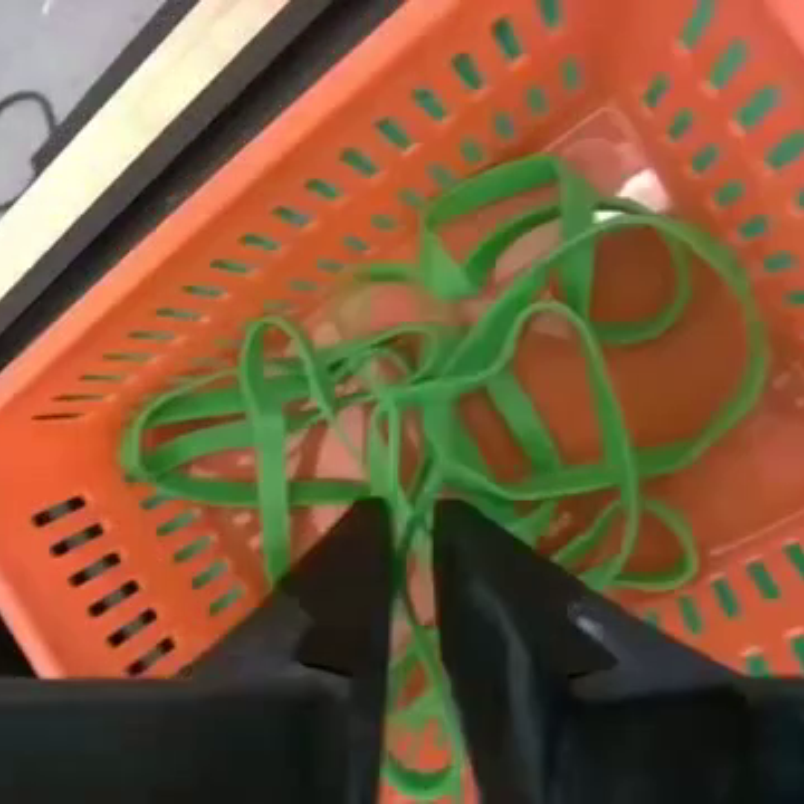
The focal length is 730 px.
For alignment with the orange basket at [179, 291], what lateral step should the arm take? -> From here, 1.5 in left.
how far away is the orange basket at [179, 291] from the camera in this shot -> 4.9 in from the camera.
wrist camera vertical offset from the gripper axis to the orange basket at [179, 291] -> Estimate: 1.3 in up.
